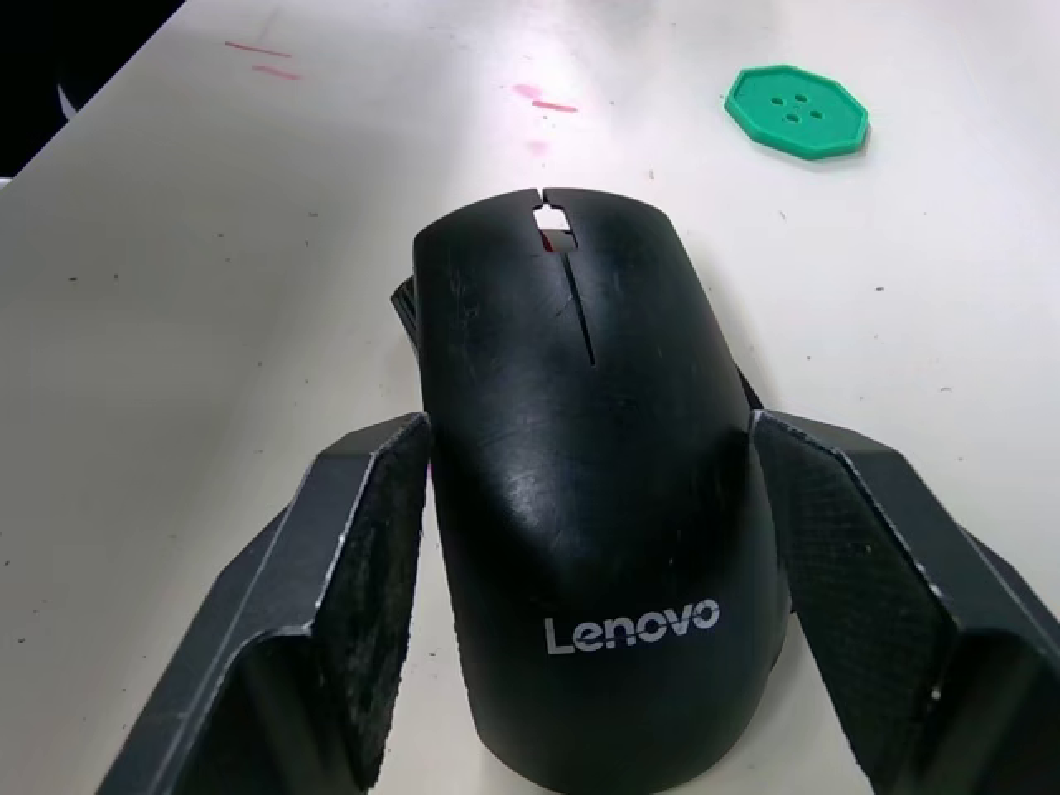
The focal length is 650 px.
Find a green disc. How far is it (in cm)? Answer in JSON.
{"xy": [797, 111], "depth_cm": 22.2}
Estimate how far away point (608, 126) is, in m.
0.220
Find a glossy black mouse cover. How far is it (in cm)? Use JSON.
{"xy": [620, 587], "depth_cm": 8.9}
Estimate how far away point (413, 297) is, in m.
0.147
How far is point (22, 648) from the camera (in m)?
0.120
